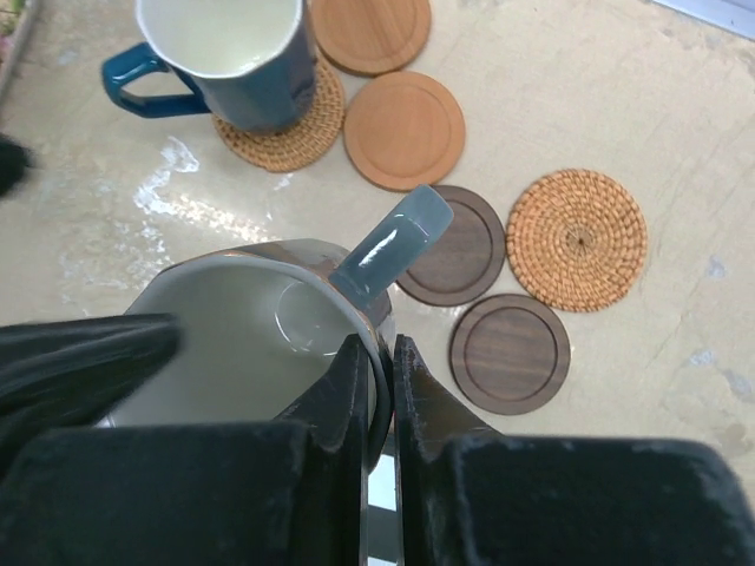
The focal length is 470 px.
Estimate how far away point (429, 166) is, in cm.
34.4
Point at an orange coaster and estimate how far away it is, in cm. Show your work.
Pixel: (405, 130)
Edges: (345, 131), (465, 131)
Span in pixels = 465 - 345 = 120 px
True span ~ 9.0 cm
Depth = focal length * true span / span in pixels = 470 * 9.0 / 120 = 35.2 cm
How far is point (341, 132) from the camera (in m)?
0.349
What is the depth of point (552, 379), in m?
0.344
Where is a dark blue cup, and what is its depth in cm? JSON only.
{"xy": [242, 53], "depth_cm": 23.8}
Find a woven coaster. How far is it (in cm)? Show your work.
Pixel: (575, 232)
Edges: (576, 170), (576, 311)
Span in pixels = 311 - 170 = 141 px
True span ~ 10.7 cm
Depth = focal length * true span / span in pixels = 470 * 10.7 / 141 = 35.7 cm
